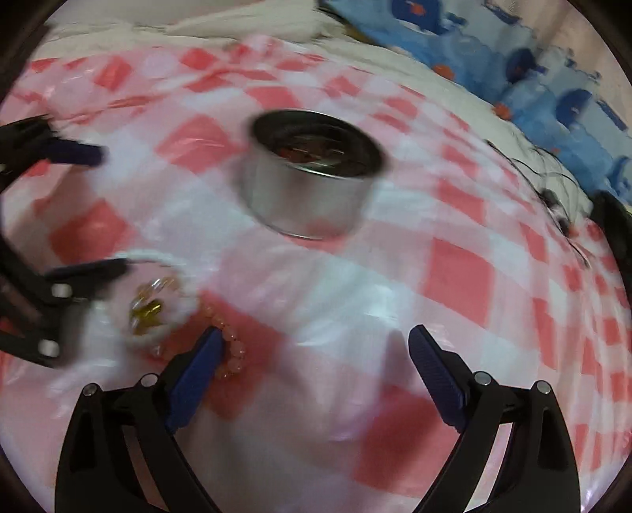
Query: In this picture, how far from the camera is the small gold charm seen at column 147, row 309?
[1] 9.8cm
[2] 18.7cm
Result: 1
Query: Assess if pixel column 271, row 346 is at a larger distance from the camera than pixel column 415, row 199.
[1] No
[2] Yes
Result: 1
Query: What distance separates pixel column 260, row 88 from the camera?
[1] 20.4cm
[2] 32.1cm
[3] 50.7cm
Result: 1
